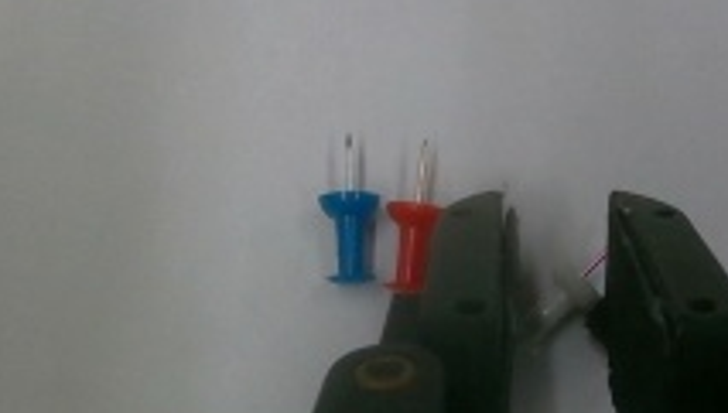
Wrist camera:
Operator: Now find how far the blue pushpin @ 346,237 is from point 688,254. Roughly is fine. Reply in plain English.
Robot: The real-world distance between point 688,254 and the blue pushpin @ 346,237 is approximately 50 millimetres.
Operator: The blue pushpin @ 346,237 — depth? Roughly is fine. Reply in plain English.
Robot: The depth of the blue pushpin @ 346,237 is 109 millimetres.
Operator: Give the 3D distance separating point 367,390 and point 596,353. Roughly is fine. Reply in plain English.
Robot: The Euclidean distance from point 367,390 to point 596,353 measures 55 millimetres.
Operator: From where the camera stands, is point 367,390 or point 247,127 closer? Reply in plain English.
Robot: In the depth comparison of point 367,390 and point 247,127, the closer one is point 367,390.
